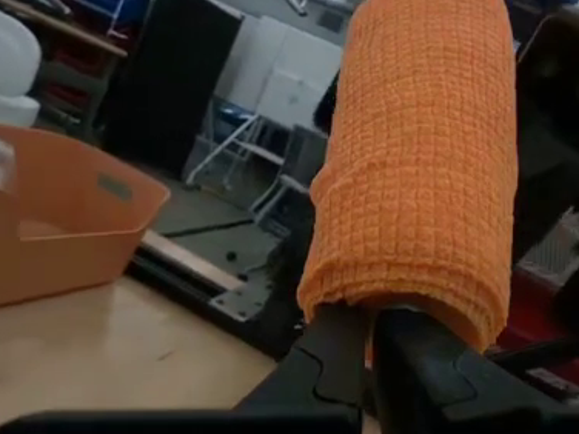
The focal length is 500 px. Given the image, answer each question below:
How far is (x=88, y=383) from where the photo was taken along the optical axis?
0.41m

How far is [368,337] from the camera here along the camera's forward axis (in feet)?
0.27

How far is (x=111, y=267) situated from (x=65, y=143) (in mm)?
180

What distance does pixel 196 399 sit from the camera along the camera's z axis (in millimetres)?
443

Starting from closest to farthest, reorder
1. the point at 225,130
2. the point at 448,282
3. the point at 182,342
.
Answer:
the point at 448,282 → the point at 182,342 → the point at 225,130

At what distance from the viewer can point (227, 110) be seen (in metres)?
4.39

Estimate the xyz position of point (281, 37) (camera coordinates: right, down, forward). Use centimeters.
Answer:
(-6.6, -150.0, 419.2)

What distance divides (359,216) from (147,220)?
500 mm

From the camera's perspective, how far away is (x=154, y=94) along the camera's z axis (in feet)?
12.81

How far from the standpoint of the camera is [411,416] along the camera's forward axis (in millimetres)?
67

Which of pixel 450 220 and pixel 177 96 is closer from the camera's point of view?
pixel 450 220

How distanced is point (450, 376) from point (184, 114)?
4098 millimetres

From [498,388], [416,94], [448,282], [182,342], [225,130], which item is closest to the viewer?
[498,388]

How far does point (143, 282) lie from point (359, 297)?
0.57m

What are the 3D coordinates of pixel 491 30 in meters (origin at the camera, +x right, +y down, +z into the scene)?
(0.053, -0.049, 0.126)

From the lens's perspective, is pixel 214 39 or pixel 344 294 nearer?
pixel 344 294

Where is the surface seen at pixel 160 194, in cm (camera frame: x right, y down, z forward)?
(-15.0, -2.6, 59.7)

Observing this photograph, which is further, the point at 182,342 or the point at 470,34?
the point at 182,342

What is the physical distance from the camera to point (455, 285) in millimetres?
93

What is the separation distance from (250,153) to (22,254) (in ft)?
13.24

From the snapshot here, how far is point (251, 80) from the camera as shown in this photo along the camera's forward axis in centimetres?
429.6

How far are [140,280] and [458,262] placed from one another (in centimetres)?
57.8

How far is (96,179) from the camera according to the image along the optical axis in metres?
0.64
